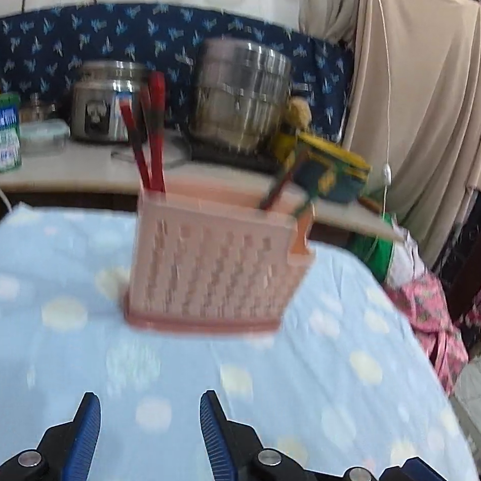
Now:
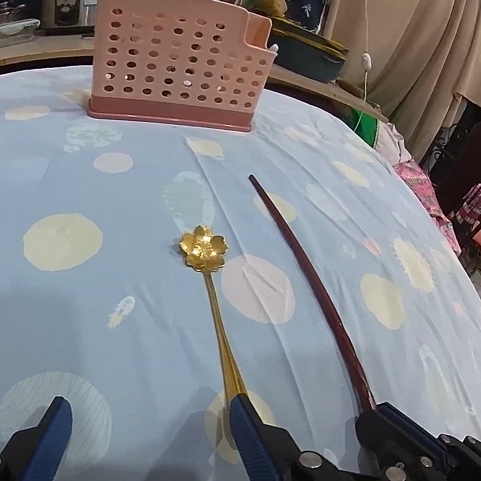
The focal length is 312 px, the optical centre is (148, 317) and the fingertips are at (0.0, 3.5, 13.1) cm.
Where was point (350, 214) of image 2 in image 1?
[356, 435]
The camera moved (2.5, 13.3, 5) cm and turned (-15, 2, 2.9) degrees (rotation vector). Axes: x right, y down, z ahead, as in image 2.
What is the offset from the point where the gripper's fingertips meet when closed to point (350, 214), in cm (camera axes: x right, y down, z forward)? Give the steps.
In image 1: (356, 435)
Lens distortion: too large to triangulate
Depth by eye: about 22.8 cm
Right of the camera: about 18.2 cm
Down from the camera: about -9.3 cm
From the fingertips = (right, down, depth) - fingertips = (18.2, -9.3, 22.8) - (0.0, 3.5, 13.1) = (18.2, -12.8, 9.7) cm
Between the fingers? no
